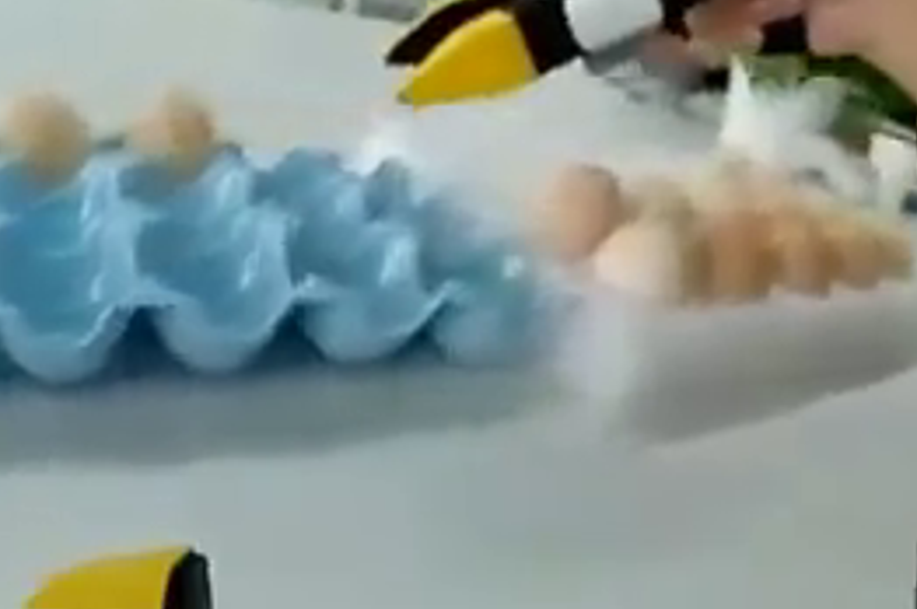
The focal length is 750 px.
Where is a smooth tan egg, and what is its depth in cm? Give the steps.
Position in the image: (645, 267)
Edge pixels: (596, 262), (687, 262)
Span in pixels = 687 - 596 = 91 px
Actual span ~ 3.4 cm
Depth = focal length * actual span / span in pixels = 750 * 3.4 / 91 = 28.0 cm
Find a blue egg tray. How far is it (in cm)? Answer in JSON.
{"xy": [124, 267], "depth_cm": 18.2}
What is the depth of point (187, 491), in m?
0.158
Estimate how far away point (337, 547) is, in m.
0.159
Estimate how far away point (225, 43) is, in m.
0.656
